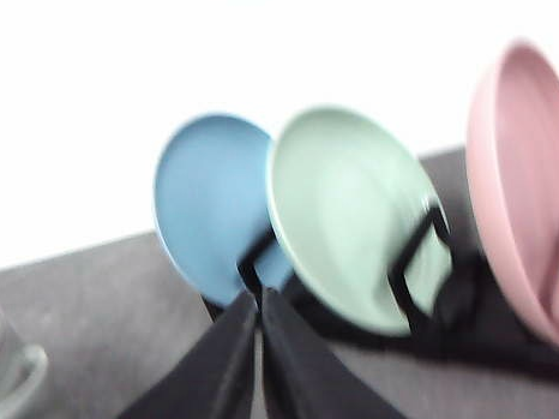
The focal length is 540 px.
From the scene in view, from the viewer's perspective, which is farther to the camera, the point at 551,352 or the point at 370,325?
the point at 370,325

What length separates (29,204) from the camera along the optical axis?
909 mm

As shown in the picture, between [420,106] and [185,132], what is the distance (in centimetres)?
35.3

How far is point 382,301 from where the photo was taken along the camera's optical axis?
456mm

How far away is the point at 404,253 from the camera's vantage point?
433mm

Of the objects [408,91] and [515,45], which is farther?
[408,91]

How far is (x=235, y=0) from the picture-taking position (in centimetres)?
70.6

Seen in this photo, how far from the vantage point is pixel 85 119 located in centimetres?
82.0

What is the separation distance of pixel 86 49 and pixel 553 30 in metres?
0.621

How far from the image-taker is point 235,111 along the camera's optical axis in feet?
2.554

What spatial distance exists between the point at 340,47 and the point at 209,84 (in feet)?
0.629

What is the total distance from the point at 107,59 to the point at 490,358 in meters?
0.633

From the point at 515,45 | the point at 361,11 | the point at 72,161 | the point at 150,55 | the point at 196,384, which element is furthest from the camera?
the point at 72,161

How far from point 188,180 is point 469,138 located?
0.978ft

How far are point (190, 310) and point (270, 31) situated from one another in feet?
1.240

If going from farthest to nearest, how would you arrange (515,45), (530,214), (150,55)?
(150,55) > (530,214) > (515,45)

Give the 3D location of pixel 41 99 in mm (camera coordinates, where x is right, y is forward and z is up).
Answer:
(-366, 814, 169)

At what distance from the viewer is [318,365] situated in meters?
0.091

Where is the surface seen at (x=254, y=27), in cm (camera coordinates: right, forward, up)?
(-3.3, 71.9, 24.6)

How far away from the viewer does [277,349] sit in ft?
0.321

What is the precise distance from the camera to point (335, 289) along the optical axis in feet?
1.376

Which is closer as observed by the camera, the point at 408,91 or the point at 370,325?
the point at 370,325

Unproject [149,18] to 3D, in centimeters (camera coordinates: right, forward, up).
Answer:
(-18.1, 73.4, 26.5)
